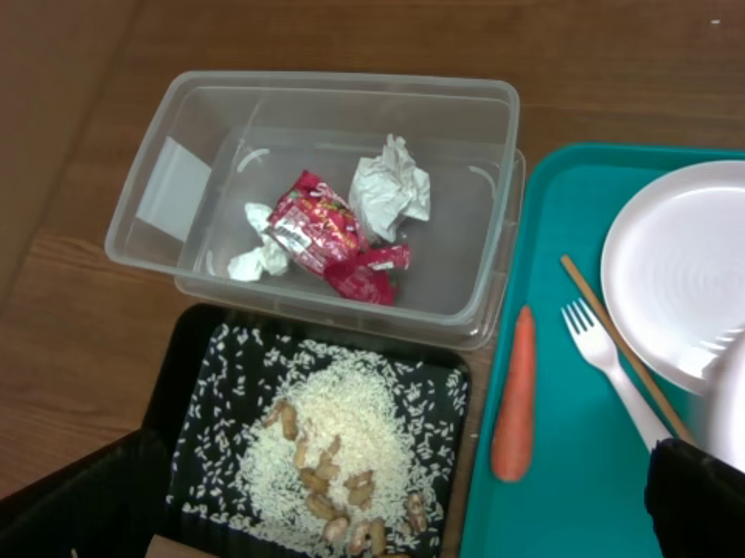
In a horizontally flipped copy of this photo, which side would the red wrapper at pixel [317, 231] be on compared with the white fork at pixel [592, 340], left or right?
right
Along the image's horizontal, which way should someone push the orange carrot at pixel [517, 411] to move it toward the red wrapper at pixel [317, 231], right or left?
left
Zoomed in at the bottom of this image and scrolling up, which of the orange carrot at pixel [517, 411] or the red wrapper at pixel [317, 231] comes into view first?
the orange carrot
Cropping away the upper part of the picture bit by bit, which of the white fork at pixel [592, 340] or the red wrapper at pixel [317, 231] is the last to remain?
the white fork
